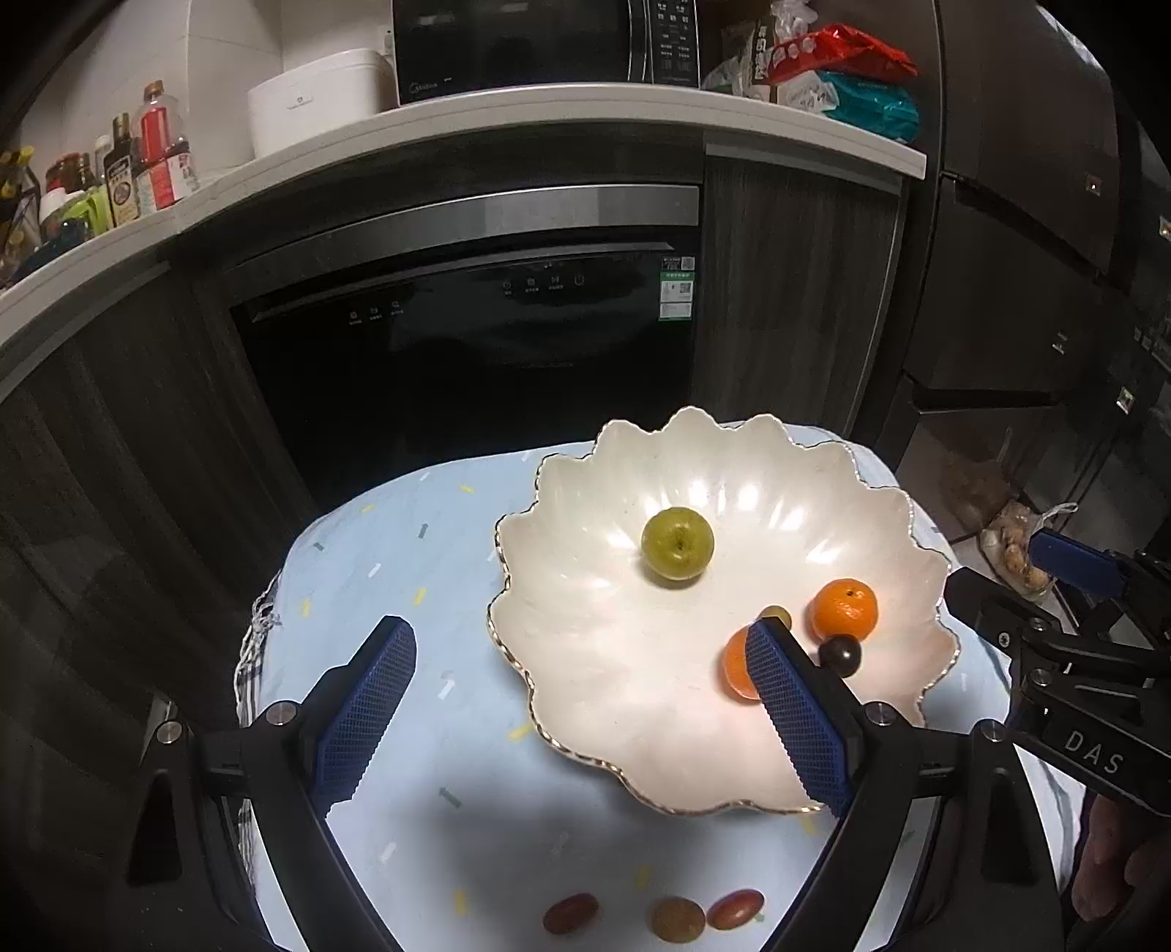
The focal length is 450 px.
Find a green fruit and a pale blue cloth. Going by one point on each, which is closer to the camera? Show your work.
Green fruit: pixel (677, 537), depth ≈ 27.9 cm
Pale blue cloth: pixel (465, 827), depth ≈ 19.1 cm
Compare the depths: 19.1 < 27.9
Answer: pale blue cloth
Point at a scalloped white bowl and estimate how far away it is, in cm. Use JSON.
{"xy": [615, 652], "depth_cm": 26.5}
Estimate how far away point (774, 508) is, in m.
0.325
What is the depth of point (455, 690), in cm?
25.5
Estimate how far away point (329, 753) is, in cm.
6.2
